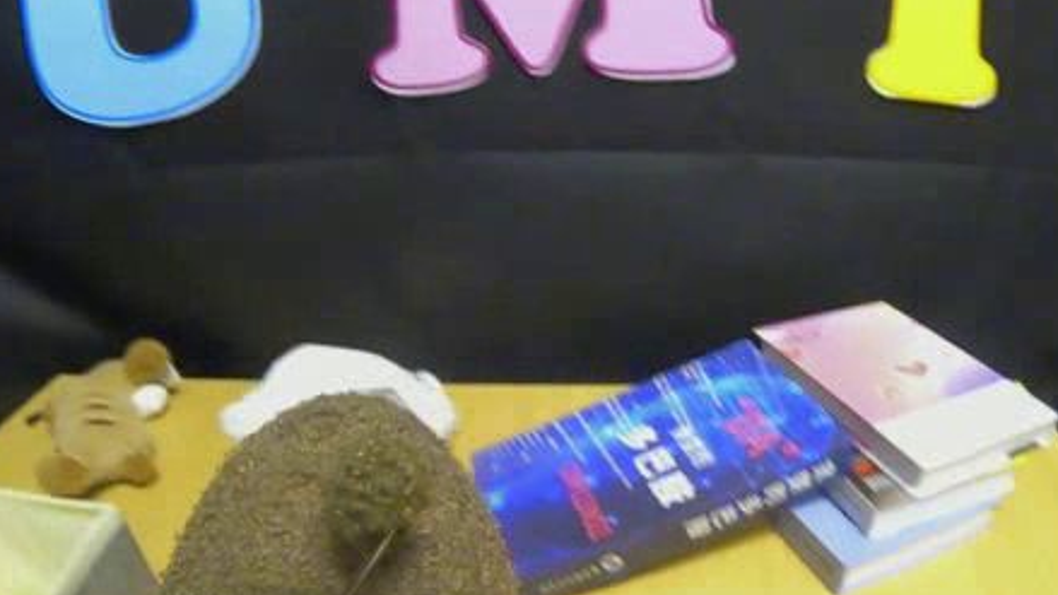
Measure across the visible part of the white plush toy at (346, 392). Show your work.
True size ≈ 16.3 cm
Opposite edges: (251, 392), (442, 392)
Apparent size = 442 - 251 = 191 px
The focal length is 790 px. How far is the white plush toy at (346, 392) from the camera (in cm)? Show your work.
Distance = focal length × true size / apparent size = 790 × 16.3 / 191 = 67.4 cm
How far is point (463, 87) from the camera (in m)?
0.76
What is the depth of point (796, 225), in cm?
81.2
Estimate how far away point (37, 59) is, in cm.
76.4
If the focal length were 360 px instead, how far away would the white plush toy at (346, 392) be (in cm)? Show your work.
Distance = focal length × true size / apparent size = 360 × 16.3 / 191 = 30.7 cm
